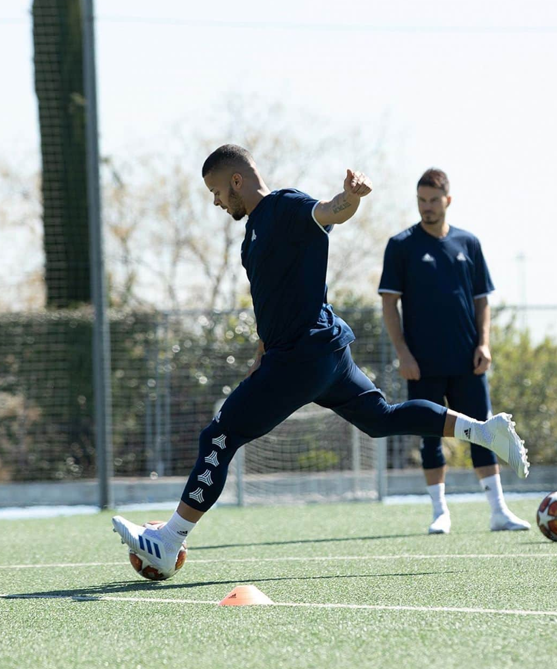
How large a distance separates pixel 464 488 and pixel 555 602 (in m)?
17.2

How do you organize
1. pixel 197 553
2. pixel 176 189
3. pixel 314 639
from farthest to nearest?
pixel 176 189, pixel 197 553, pixel 314 639

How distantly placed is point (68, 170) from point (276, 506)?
1027 centimetres

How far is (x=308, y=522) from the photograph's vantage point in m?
16.9

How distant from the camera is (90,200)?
72.2 feet

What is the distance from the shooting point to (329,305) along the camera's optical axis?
10094 millimetres

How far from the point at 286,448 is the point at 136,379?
2.95 m

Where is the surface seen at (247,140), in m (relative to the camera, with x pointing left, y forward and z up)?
(0.62, 45.65, 3.90)

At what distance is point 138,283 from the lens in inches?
1708

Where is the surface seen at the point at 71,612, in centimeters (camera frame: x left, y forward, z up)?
(74, 810, -99)

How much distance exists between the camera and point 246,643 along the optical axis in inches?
257

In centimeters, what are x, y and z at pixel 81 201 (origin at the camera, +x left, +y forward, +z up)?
(267, 3075, 180)

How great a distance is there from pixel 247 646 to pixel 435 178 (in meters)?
7.67

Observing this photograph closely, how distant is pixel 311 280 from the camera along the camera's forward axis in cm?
952

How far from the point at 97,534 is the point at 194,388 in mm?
10367

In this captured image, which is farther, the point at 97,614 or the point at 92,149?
the point at 92,149

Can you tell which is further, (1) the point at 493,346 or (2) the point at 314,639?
(1) the point at 493,346

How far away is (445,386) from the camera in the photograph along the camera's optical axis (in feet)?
46.2

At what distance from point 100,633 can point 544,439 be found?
19499 mm

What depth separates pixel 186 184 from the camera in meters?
45.8

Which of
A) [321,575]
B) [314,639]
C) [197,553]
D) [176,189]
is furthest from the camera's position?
[176,189]

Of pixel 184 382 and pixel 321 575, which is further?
pixel 184 382

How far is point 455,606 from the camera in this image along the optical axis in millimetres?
7646
